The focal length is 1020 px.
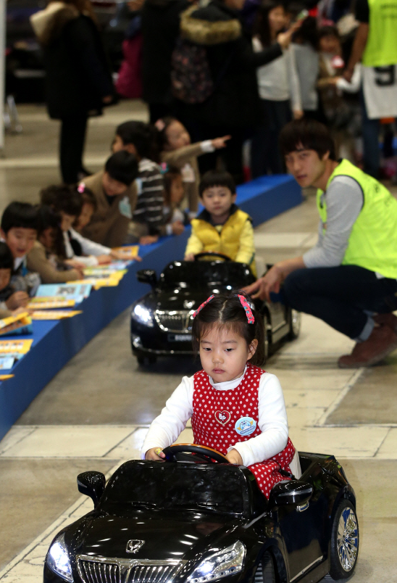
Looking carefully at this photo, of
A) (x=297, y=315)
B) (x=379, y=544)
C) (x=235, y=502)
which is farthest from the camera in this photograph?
(x=297, y=315)

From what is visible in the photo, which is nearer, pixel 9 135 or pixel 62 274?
pixel 62 274

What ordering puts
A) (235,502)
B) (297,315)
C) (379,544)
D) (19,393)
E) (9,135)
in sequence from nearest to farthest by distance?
1. (235,502)
2. (379,544)
3. (19,393)
4. (297,315)
5. (9,135)

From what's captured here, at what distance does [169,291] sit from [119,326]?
1.08m

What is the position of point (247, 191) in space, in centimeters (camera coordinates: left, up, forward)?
(-53, 110, 1115)

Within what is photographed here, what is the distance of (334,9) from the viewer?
49.9 feet

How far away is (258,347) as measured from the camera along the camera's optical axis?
12.9 ft

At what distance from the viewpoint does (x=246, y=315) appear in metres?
3.78

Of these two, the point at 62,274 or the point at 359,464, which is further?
the point at 62,274

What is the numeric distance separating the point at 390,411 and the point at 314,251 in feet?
4.22

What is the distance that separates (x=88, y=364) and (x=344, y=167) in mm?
2168

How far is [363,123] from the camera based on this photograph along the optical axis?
37.8 ft

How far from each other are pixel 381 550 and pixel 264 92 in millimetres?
8473

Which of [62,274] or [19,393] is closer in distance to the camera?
[19,393]

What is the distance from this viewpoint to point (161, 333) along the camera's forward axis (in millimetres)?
6505

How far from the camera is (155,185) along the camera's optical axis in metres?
8.70

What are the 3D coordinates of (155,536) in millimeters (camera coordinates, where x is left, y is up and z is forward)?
(139, -787, 3273)

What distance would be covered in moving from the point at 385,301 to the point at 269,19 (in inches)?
233

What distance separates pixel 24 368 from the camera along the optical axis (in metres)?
6.05

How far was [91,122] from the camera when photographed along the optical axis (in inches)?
738

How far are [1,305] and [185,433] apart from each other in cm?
175

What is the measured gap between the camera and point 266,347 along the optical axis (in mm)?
6608

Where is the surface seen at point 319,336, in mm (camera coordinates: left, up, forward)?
(-865, -325, 7295)
